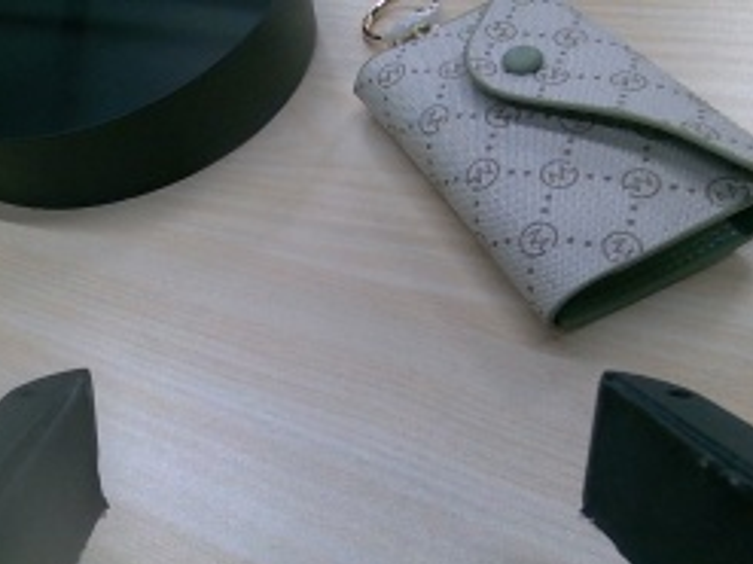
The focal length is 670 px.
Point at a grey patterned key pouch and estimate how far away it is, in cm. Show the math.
Pixel: (608, 184)
Endpoints: (469, 227), (656, 70)
Apparent span = √((656 - 469)² + (227 - 70)²) = 244 px
Physical span ≈ 5.9 cm
Distance from the camera = focal length · physical span / apparent span = 670 · 5.9 / 244 = 16.2 cm
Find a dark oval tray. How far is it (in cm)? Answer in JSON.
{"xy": [44, 102], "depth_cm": 25.0}
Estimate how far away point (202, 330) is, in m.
0.181
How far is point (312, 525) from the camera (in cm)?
14.7
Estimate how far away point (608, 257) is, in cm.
14.6
